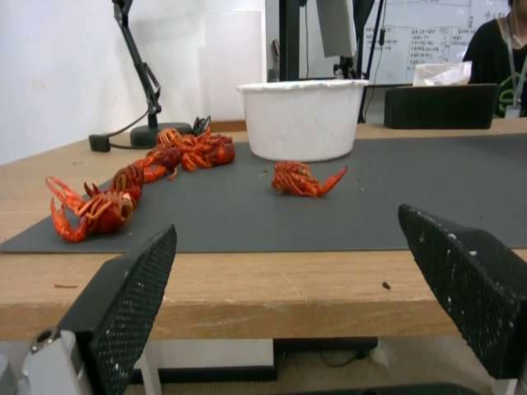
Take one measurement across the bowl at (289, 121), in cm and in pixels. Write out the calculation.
True size ~ 17.9 cm
Edge pixels: (246, 124), (357, 118)
Size in the image = sqrt((357 - 246)**2 + (124 - 118)**2) = 111 px
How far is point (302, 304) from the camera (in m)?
0.163
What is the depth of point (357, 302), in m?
0.160
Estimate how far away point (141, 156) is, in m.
0.519
